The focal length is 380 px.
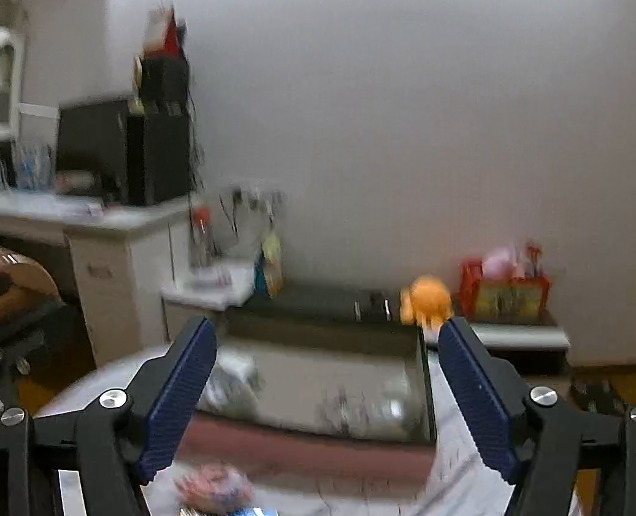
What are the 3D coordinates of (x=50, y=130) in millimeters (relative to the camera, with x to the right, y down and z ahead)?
(-1548, -692, 1683)

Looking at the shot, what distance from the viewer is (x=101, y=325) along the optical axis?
4.023ft

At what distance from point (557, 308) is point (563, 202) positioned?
466mm

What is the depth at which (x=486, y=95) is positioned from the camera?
123.7 centimetres

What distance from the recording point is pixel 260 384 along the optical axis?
0.44m

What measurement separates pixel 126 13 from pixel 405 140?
1.49 metres

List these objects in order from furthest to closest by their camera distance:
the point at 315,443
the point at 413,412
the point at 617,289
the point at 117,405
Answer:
the point at 617,289 → the point at 413,412 → the point at 315,443 → the point at 117,405

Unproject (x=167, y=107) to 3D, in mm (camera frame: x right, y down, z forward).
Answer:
(-570, -553, 1254)

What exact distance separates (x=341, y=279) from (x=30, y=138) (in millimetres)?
2024

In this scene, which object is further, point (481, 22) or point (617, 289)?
point (617, 289)

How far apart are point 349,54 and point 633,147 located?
1.28 m

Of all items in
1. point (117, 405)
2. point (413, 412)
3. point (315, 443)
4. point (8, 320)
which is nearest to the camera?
point (117, 405)

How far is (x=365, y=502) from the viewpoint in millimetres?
277

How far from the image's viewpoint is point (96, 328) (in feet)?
4.06

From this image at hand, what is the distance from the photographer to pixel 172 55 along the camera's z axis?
121.0 cm

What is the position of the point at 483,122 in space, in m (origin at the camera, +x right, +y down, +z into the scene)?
(0.630, -0.503, 1.269)

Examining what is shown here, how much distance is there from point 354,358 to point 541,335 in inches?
37.75

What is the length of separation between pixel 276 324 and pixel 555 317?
4.691 feet

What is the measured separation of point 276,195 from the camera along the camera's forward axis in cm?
150.9

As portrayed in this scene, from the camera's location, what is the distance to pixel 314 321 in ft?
1.70

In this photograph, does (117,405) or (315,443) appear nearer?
(117,405)

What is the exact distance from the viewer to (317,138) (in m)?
1.41

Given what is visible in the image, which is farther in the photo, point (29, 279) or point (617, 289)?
point (617, 289)
